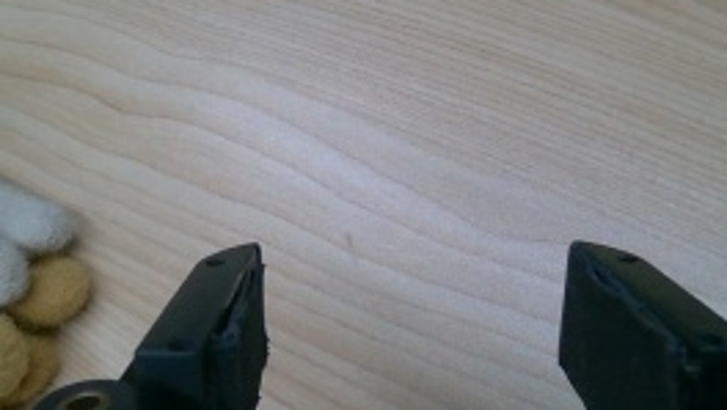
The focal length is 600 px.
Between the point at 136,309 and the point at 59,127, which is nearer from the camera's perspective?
the point at 136,309

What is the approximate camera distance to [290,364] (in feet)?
0.51

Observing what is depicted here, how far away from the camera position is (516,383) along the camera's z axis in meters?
0.15

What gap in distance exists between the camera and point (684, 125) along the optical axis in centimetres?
17.5

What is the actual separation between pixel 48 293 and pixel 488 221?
124 mm

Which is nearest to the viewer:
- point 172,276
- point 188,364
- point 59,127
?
point 188,364

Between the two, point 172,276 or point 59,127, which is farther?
point 59,127

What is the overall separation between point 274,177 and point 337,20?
65 mm

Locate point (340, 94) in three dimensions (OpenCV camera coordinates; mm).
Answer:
(-8, -35, 196)

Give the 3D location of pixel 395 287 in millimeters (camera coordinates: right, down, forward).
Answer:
(9, 23, 163)

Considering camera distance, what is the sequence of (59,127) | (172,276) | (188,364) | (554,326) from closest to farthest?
1. (188,364)
2. (554,326)
3. (172,276)
4. (59,127)

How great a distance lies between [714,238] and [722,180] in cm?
1.8

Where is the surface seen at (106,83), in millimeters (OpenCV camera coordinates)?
(-90, -42, 212)

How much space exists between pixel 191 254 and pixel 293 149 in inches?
1.76

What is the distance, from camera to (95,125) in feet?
0.67

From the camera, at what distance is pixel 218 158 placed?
0.626 ft

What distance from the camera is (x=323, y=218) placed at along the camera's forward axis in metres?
0.18

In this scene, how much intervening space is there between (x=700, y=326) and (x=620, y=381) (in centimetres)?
1.4

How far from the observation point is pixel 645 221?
0.16 m

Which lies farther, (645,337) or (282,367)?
(282,367)

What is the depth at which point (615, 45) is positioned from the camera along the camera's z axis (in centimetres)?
19.1

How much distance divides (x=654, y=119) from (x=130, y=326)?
0.16 metres

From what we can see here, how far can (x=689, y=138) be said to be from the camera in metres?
0.17
